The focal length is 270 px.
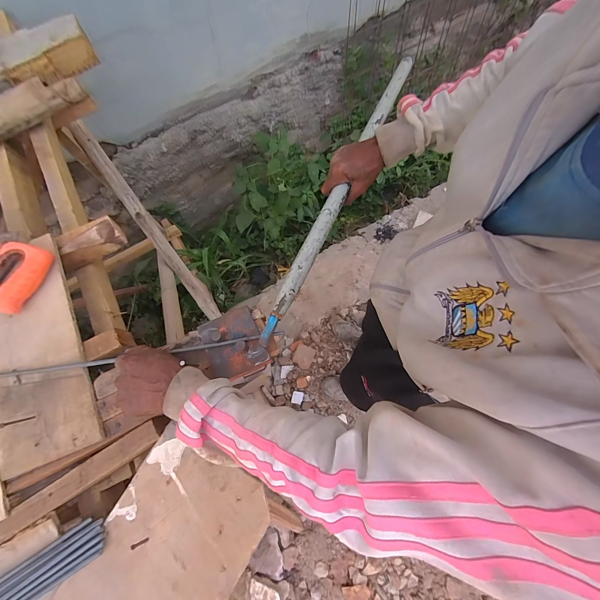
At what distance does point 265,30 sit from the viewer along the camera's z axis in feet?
3.865

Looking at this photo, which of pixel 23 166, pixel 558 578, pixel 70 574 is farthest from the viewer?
pixel 23 166

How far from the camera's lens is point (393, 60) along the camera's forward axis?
147.8cm

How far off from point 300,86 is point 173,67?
64.7 centimetres

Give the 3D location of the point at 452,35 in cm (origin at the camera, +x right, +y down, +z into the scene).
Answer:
(89.3, -154.4, 157.6)

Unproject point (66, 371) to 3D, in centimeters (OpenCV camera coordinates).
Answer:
(-36.6, 11.2, 42.4)

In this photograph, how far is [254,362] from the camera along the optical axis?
0.429m

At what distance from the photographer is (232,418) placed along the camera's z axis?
0.315m

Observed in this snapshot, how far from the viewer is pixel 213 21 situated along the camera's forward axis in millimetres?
1054

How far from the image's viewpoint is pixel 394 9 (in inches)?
52.94

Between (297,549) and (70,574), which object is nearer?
(70,574)

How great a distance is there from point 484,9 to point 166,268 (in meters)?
2.301

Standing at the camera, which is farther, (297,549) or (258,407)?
(297,549)

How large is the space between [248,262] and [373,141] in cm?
159.5

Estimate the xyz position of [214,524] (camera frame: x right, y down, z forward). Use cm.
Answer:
(-12.1, 31.9, 38.5)

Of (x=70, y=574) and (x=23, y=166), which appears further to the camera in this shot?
(x=23, y=166)

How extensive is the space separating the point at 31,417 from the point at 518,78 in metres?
0.747

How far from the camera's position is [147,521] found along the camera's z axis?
0.388m

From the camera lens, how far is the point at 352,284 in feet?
4.978

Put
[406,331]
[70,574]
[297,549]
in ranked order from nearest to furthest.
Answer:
[406,331] < [70,574] < [297,549]

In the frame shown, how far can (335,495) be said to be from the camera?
0.811 ft

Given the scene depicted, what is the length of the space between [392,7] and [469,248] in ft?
5.887

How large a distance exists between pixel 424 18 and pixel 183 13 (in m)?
1.262
